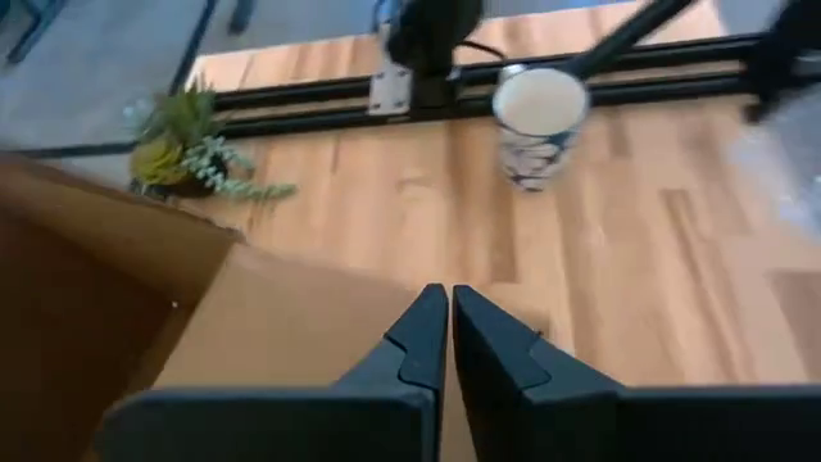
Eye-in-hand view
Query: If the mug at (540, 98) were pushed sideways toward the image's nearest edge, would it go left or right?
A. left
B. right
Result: B
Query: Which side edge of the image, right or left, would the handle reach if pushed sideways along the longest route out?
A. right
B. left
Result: B
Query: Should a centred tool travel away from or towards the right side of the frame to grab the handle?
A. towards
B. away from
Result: A
